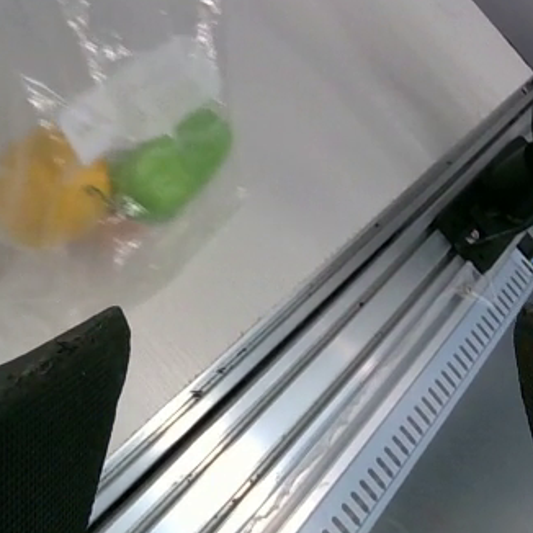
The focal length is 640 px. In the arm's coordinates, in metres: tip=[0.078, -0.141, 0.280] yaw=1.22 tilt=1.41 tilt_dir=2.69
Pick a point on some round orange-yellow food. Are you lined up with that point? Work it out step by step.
Round orange-yellow food: pixel (48, 197)
Where the gripper would land if lowered vertically: (85, 478)
Offset right in the picture ≈ -0.054 m
Offset up in the picture ≈ 0.156 m
Picture right, in the arm's axes = (cos(yaw), sin(yaw)) = (cos(1.22), sin(1.22)) = (0.344, 0.939)
Picture up, in the arm's axes = (-sin(yaw), cos(yaw)) = (-0.939, 0.344)
Move = offset right × picture right + offset up × picture up = -0.054 × (0.344, 0.939) + 0.156 × (-0.939, 0.344) = (-0.165, 0.003) m
Target = tip + move = (0.078, -0.141) + (-0.165, 0.003) = (-0.087, -0.138) m
Distance to move = √((-0.165)² + 0.003²) = 0.165 m
Lined up (within 0.02 m)? 0.165 ≥ 0.02, so no
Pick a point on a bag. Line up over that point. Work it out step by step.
Bag: pixel (12, 44)
Where the gripper would land if lowered vertically: (85, 478)
Offset right in the picture ≈ -0.099 m
Offset up in the picture ≈ 0.270 m
Picture right, in the arm's axes = (cos(yaw), sin(yaw)) = (cos(1.22), sin(1.22)) = (0.344, 0.939)
Picture up, in the arm's axes = (-sin(yaw), cos(yaw)) = (-0.939, 0.344)
Move = offset right × picture right + offset up × picture up = -0.099 × (0.344, 0.939) + 0.270 × (-0.939, 0.344) = (-0.288, 0.000) m
Target = tip + move = (0.078, -0.141) + (-0.288, 0.000) = (-0.210, -0.141) m
Distance to move = √((-0.288)² + 0.000²) = 0.288 m
Lined up before moving (within 0.02 m)? 0.288 ≥ 0.02, so no
